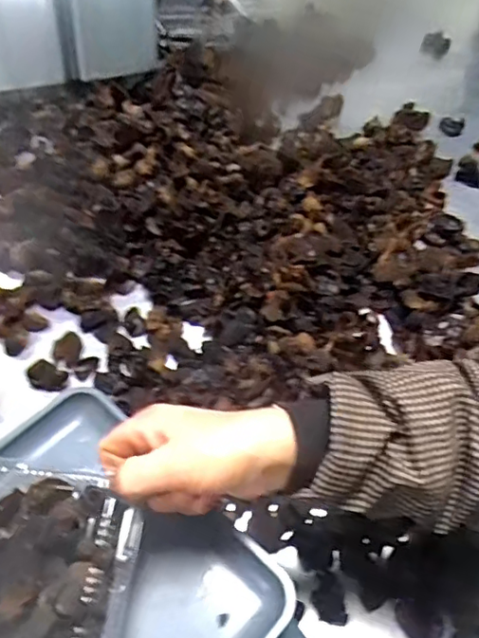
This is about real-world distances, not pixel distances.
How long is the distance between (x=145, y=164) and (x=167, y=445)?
457mm

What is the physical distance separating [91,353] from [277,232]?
0.263 metres

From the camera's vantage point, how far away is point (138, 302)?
662 millimetres

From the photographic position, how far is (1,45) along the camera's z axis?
0.739 meters

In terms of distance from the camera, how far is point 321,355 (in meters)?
0.605

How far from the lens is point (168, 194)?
673 mm

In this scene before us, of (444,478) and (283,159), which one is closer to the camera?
(444,478)

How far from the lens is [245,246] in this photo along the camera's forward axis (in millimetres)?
670

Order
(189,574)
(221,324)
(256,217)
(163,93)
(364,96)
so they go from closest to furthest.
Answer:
1. (189,574)
2. (221,324)
3. (256,217)
4. (163,93)
5. (364,96)

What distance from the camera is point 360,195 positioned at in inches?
28.38

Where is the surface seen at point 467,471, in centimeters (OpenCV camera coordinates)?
(13.4, 9.0, 33.5)

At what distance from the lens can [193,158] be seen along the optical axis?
73.5 centimetres

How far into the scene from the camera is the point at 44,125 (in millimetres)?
788

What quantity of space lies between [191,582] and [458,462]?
0.653ft

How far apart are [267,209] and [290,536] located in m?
0.387

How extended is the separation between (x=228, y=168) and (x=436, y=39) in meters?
0.436

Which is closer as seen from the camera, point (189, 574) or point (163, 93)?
point (189, 574)

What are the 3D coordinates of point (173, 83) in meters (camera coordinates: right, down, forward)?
(-0.092, -0.325, 0.803)

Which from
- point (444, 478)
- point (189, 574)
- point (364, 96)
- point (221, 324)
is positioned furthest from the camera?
point (364, 96)

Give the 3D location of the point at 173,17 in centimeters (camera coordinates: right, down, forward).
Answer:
(-10.6, -47.8, 92.6)

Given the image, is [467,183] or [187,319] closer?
[187,319]

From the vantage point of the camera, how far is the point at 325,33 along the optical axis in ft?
3.501

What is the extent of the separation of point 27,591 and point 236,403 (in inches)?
11.40
